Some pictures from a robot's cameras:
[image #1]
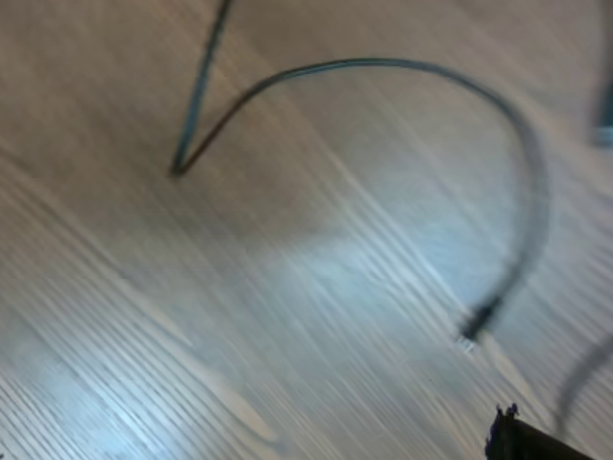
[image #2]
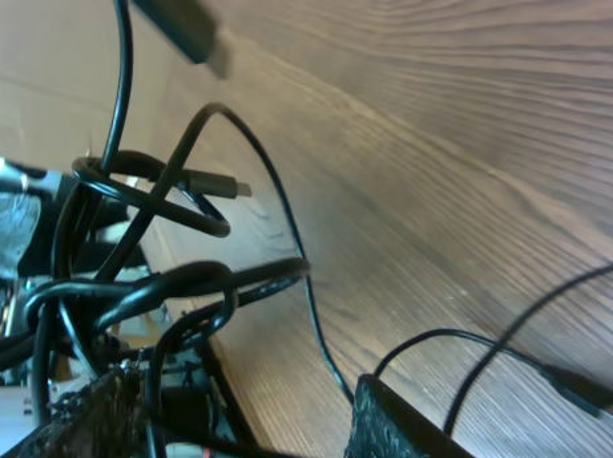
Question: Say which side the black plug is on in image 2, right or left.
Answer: Right.

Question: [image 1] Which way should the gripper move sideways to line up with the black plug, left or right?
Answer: Right.

